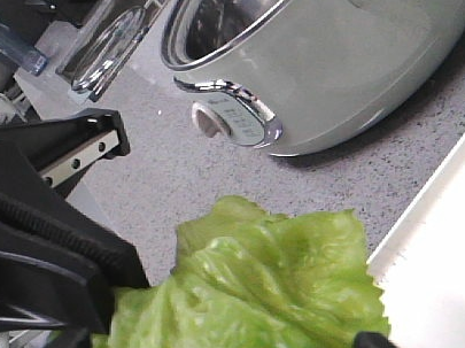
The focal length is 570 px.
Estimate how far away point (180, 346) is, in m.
0.131
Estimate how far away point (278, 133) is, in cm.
43.1
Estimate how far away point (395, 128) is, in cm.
43.5
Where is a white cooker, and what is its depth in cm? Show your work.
Pixel: (291, 61)
Edges: (165, 63), (439, 63)
Size in pixels = 439 − 165 = 274 px
Physical size ≈ 19.1 cm
Distance = focal length × physical size / size in pixels = 570 × 19.1 / 274 = 39.7 cm
